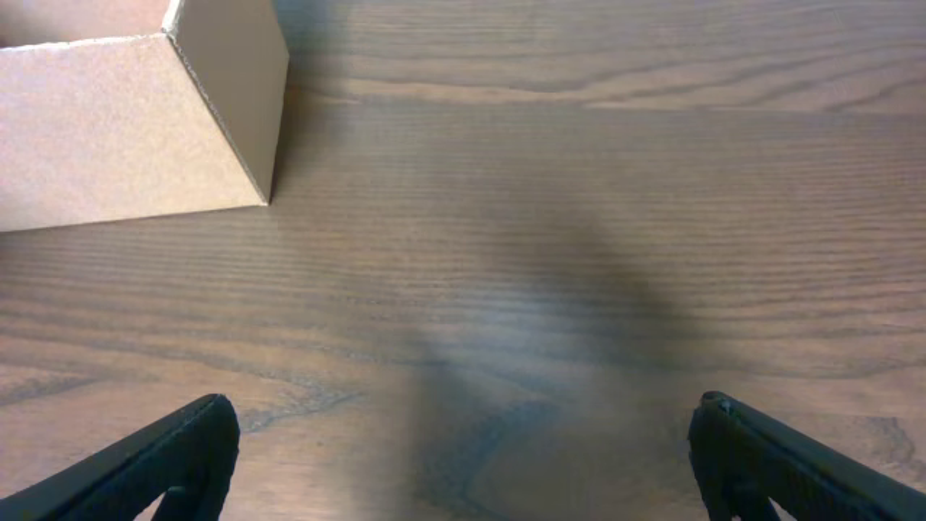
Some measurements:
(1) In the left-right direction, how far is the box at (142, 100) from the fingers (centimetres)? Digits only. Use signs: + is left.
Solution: 12.8
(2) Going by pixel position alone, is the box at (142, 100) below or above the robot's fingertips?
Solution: above
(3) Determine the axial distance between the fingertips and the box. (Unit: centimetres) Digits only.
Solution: 12.4
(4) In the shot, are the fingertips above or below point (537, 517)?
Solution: above
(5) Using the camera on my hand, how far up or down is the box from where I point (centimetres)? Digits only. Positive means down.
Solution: -5.1
